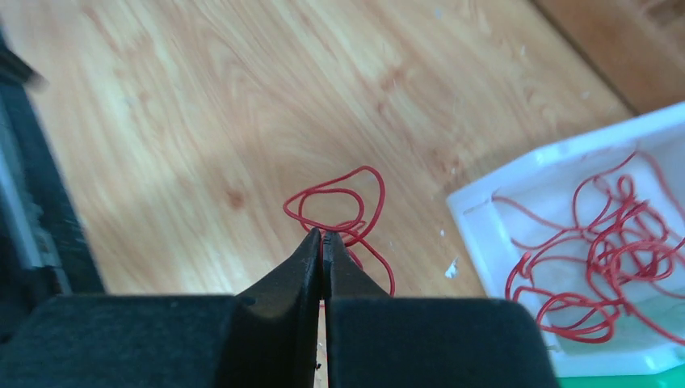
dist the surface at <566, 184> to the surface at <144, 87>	36.4 centimetres
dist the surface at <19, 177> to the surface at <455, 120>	38.0 centimetres
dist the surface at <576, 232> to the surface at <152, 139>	34.7 centimetres
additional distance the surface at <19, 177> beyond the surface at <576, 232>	4.4 centimetres
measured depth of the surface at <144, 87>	30.9 centimetres
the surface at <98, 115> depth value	30.3 centimetres
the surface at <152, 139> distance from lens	29.4 centimetres
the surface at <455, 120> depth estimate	29.0 centimetres
